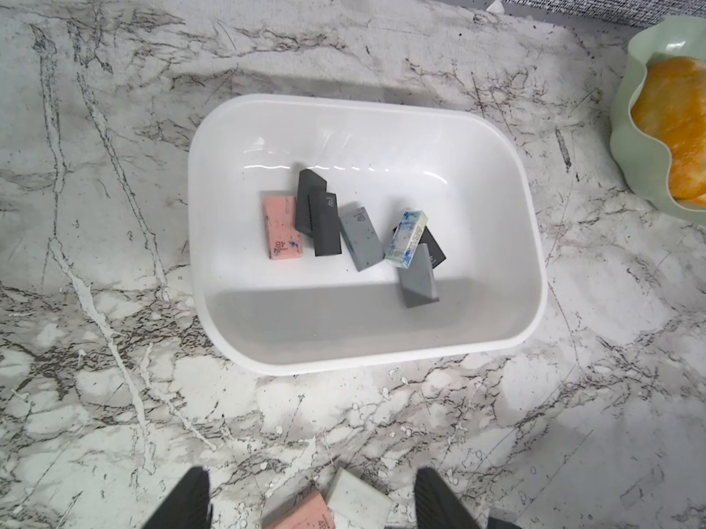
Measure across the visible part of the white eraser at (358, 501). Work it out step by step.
Physical size ≈ 4.5 cm
Opposite edges: (331, 486), (387, 518)
Size in pixels = √((387 − 331)² + (518 − 486)²) = 64 px
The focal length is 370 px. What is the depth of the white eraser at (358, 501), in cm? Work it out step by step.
Depth = focal length × physical size ÷ size in pixels = 370 × 4.5 ÷ 64 = 26.0 cm
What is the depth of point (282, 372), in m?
0.201
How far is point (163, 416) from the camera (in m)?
0.238
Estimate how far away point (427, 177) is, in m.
0.320
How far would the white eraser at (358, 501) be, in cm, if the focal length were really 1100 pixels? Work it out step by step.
Depth = focal length × physical size ÷ size in pixels = 1100 × 4.5 ÷ 64 = 77.3 cm
